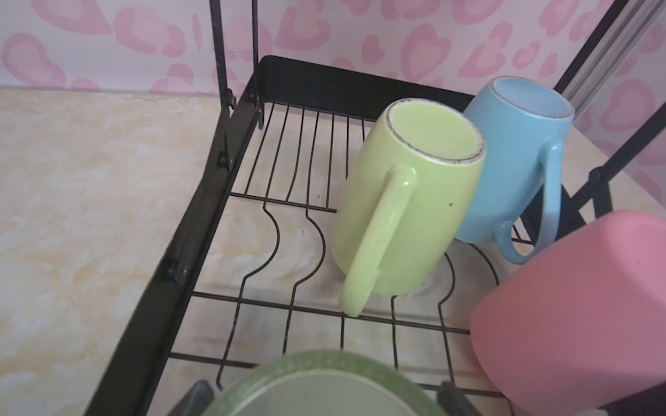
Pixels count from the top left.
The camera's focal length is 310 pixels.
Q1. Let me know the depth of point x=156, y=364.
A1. The depth is 16.2 centimetres.

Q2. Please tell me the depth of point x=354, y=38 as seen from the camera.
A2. It's roughly 42.5 centimetres from the lens.

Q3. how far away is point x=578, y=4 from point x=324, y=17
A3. 36.3 centimetres

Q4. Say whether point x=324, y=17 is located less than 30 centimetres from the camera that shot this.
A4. no

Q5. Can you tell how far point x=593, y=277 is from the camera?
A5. Estimated at 14.4 centimetres.

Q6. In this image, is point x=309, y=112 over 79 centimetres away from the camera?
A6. no

